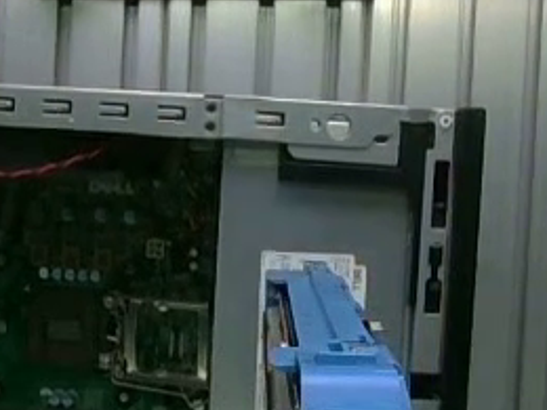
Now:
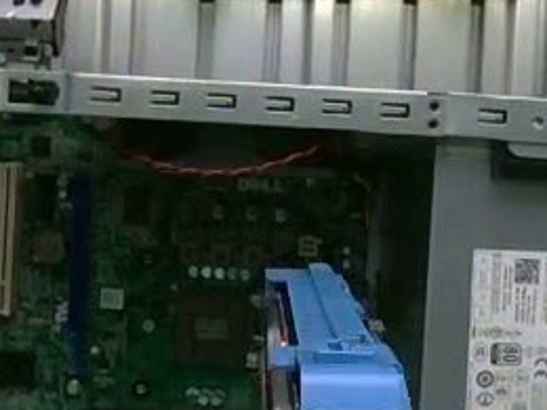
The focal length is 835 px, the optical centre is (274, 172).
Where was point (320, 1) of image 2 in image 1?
[177, 3]
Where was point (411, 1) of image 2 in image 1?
[267, 3]
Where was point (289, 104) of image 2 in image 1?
[66, 106]
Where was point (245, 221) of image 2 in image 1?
[95, 223]
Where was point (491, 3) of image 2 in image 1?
[347, 5]
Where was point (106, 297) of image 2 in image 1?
out of view
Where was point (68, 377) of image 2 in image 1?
out of view
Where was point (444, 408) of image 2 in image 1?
out of view
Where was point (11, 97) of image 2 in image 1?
out of view
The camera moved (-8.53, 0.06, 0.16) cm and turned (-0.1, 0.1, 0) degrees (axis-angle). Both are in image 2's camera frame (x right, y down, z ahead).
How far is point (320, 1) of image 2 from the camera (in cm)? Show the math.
Same point in image 1: (177, 3)
Lens distortion: small
Corrected for the turn = (177, 3) rotated by (0.1, -0.1, 0) degrees = (175, 1)
Shift in x = 175 - 320 = -145 px
Pixels from centre = 175 - 274 = -99 px
Depth = (focal length · move right - pixels from centre · move ahead) / shift = (835 · (-8.53) - (-99) · 0.16) / (-145) = (-7122.55 - (-15.84)) / (-145) = -7106.71 / (-145) = 49.0 cm
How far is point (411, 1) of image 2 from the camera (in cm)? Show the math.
Same point in image 1: (267, 3)
Lens distortion: small
Corrected for the turn = (267, 3) rotated by (0.1, -0.1, 0) degrees = (266, 1)
Shift in x = 266 - 411 = -145 px
Pixels from centre = 266 - 274 = -8 px
Depth = (focal length · move right - pixels from centre · move ahead) / shift = (835 · (-8.53) - (-8) · 0.16) / (-145) = (-7122.55 - (-1.28)) / (-145) = -7121.27 / (-145) = 49.1 cm
